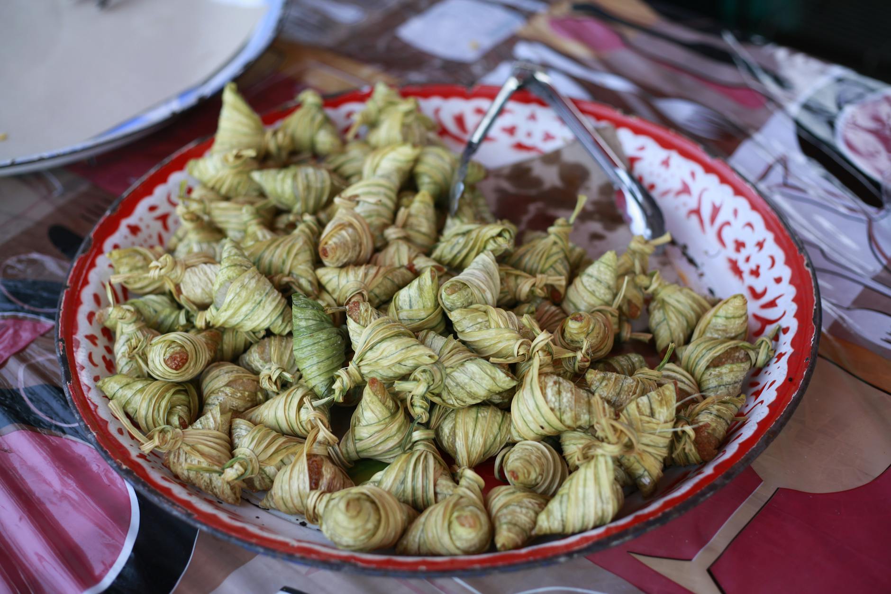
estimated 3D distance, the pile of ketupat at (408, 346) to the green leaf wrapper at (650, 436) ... 12.7 centimeters.
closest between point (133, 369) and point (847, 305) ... Point (133, 369).
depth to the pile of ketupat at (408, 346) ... 41.8 centimeters.
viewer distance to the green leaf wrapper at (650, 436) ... 40.2 centimeters.
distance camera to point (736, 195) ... 55.3 centimeters.
